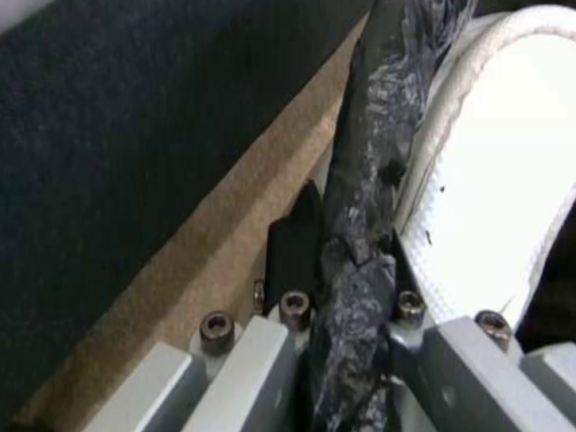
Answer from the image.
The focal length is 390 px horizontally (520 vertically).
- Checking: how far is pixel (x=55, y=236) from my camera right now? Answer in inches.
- From where the picture was taken, pixel (x=55, y=236) is about 5.5 inches away.
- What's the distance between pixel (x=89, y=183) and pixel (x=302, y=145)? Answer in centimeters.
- The direct distance between pixel (x=89, y=183) and pixel (x=302, y=145) works out to 37.4 centimeters.
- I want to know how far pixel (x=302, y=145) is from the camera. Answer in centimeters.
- From where the picture was taken, pixel (x=302, y=145) is about 49.7 centimeters away.
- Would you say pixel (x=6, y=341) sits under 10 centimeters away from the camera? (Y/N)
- N
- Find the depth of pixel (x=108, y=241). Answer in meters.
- Measured from the camera, pixel (x=108, y=241) is 0.168 meters away.
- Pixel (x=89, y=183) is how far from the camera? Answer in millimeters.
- Pixel (x=89, y=183) lies at roughly 139 millimeters from the camera.
